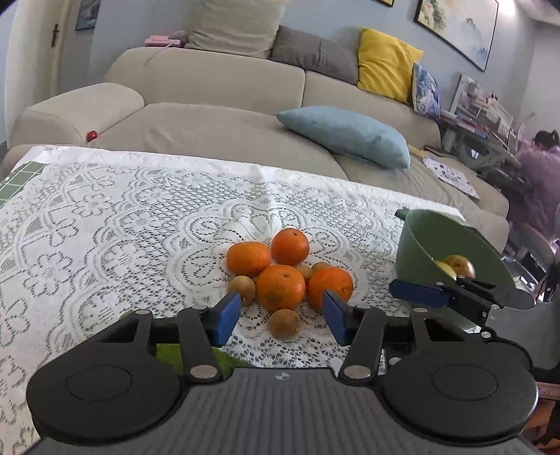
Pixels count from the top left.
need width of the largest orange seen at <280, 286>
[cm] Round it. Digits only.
4
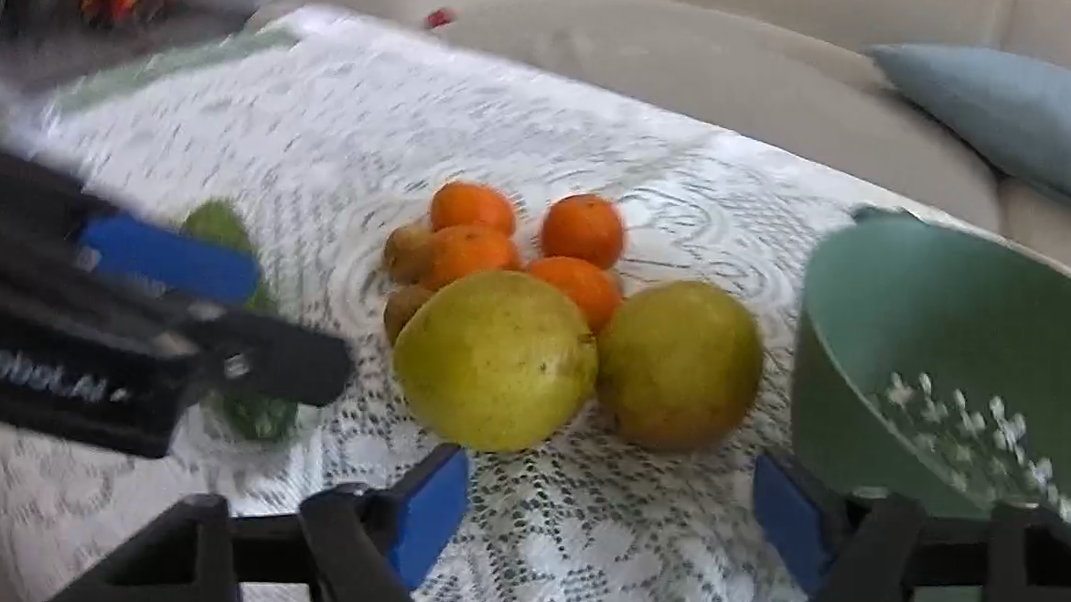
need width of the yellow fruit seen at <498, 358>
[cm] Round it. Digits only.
7
